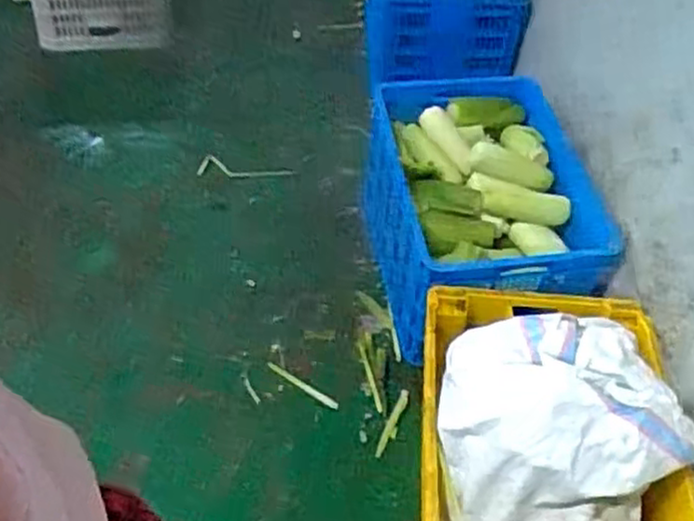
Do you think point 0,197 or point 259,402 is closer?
point 259,402

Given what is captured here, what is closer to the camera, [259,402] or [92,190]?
[259,402]

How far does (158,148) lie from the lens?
1977 mm

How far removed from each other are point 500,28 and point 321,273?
3.239 ft

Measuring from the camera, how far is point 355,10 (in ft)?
8.053

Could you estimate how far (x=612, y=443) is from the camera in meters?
1.096

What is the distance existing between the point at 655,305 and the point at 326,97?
1.072 m

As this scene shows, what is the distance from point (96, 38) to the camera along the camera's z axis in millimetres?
2000

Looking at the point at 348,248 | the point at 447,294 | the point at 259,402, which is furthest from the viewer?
the point at 348,248

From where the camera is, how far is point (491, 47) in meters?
2.243

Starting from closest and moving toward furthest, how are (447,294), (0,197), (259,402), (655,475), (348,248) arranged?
(655,475), (447,294), (259,402), (348,248), (0,197)

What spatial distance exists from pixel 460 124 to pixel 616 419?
0.907m

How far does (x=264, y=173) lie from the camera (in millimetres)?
2015

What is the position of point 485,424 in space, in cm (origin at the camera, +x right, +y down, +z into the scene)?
(21.7, 25.6, 115.5)

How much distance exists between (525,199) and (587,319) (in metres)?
0.441

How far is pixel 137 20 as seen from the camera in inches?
77.87

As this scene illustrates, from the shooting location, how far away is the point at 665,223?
144.4 centimetres

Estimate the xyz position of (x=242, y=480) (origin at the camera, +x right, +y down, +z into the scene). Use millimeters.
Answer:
(-205, 433, 1454)

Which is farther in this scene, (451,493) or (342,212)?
(342,212)

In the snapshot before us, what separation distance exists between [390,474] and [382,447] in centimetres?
6.9

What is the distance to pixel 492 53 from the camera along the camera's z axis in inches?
89.56

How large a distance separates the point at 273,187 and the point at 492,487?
1082 millimetres

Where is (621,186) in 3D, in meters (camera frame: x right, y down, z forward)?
(0.574, -0.155, 1.541)
